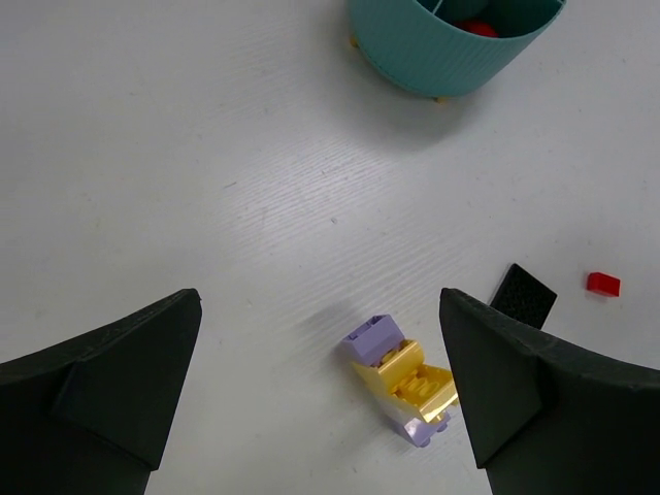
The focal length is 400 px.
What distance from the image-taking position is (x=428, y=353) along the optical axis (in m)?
0.311

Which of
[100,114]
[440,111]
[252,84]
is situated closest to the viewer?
[100,114]

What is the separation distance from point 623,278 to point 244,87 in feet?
1.214

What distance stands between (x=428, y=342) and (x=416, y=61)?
210 mm

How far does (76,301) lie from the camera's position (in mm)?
264

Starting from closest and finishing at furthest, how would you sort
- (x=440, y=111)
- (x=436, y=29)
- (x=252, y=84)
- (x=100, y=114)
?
(x=436, y=29), (x=100, y=114), (x=252, y=84), (x=440, y=111)

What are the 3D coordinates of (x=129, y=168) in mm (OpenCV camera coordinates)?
(-145, -60, 285)

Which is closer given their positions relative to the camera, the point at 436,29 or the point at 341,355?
the point at 436,29

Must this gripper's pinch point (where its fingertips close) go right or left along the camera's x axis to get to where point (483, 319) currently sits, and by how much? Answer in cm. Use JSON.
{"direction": "right", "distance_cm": 4.6}

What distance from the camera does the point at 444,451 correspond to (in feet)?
0.990

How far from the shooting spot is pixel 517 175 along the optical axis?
357 mm

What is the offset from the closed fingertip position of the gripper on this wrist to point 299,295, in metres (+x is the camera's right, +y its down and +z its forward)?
(-0.019, 0.015, 0.147)

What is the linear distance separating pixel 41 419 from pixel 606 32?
0.540m

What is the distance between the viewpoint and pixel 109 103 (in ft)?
0.950

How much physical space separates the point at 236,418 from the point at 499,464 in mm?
214

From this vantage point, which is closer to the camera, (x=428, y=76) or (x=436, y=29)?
(x=436, y=29)

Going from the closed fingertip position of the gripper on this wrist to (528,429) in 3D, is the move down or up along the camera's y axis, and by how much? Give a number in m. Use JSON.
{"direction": "down", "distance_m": 0.021}

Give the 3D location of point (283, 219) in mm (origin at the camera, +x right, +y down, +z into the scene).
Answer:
(-37, -26, 304)

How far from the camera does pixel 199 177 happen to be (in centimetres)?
29.5

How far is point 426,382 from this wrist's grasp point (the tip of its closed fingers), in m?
0.117

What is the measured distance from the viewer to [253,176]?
0.997ft

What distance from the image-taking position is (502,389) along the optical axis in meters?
0.095

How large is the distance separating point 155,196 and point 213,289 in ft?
0.257

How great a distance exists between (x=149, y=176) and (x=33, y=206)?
76 millimetres

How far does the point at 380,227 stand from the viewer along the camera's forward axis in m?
0.320

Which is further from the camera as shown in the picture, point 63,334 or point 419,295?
point 419,295

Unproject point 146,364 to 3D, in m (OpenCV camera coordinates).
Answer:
(-0.051, 0.031, 0.110)
